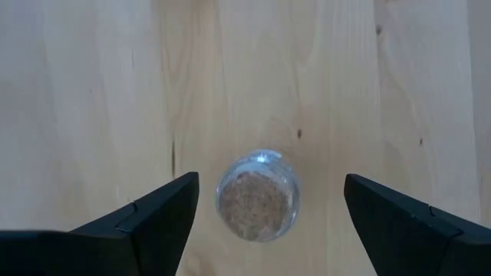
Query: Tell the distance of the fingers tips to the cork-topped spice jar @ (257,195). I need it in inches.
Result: 0.4
